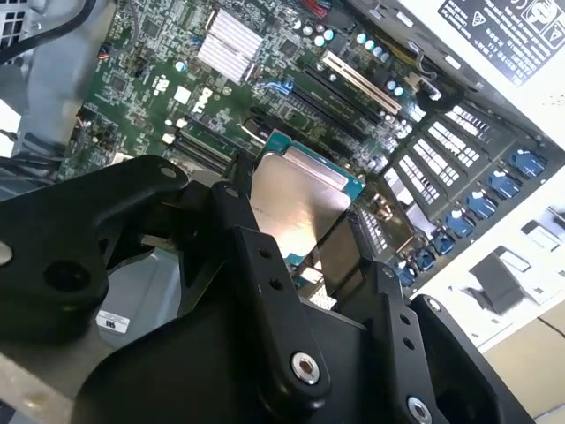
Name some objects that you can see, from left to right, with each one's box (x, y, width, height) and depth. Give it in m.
- green motherboard: [60, 0, 358, 178], 0.325 m
- silver heatsink: [197, 10, 66, 74], 0.299 m

